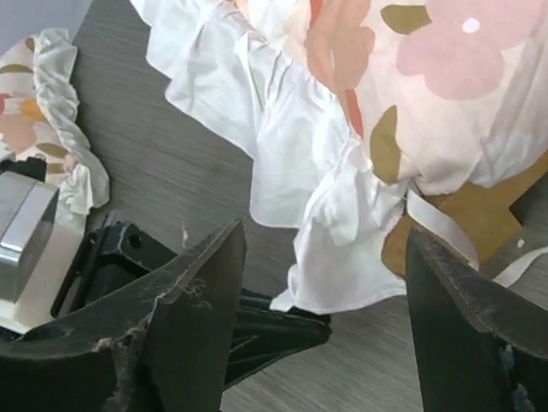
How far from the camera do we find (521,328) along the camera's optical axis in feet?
0.245

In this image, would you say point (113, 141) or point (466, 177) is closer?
point (466, 177)

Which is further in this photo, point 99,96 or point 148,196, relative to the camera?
point 99,96

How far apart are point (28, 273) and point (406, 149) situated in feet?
0.571

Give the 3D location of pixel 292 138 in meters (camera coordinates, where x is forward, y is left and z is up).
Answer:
(0.299, -0.011, 0.038)

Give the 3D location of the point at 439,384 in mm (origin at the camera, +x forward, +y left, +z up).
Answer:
(97, -30, -33)

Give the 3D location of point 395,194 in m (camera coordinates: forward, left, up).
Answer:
(0.227, -0.053, 0.005)

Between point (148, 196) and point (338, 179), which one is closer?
point (338, 179)

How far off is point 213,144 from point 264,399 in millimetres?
220

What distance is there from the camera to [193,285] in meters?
0.102

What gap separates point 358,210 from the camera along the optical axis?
0.232 m

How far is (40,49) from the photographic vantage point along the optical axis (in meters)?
0.633

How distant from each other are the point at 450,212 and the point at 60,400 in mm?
220

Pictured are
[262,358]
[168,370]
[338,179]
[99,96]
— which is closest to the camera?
[168,370]

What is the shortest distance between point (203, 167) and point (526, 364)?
0.442 metres

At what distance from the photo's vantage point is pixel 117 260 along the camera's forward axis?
27.5 cm

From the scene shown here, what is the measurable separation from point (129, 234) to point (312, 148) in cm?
10.5

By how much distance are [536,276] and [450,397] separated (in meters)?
0.248

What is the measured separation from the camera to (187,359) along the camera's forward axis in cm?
9.4

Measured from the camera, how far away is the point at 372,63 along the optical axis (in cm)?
23.0

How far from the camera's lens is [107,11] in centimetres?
64.6

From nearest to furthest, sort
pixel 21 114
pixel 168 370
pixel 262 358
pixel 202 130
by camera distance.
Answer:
pixel 168 370
pixel 262 358
pixel 202 130
pixel 21 114

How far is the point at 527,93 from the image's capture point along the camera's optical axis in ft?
0.626
